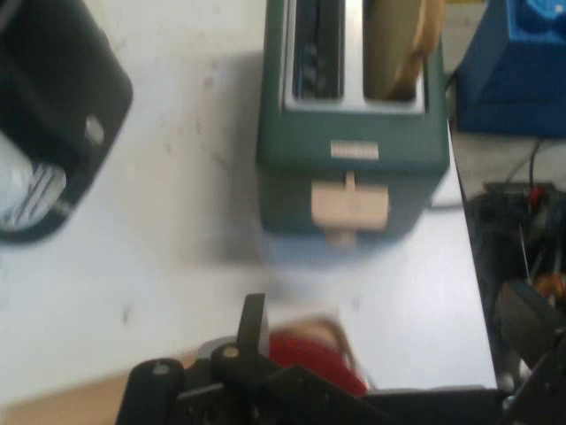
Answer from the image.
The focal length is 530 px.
Let me check the distance from the red bowl at pixel (311, 359) to pixel (542, 121). In cm, please. No need to be exact. 88 centimetres
Compare the depth of the bread slice at pixel (406, 43) and the red bowl at pixel (311, 359). Which is farther? the red bowl
How much distance separates the camera from pixel (148, 54), in cm? No need to be exact. 56 centimetres
Which object, the green toaster at pixel (354, 178) or pixel (366, 310), has more distance to the camera? pixel (366, 310)
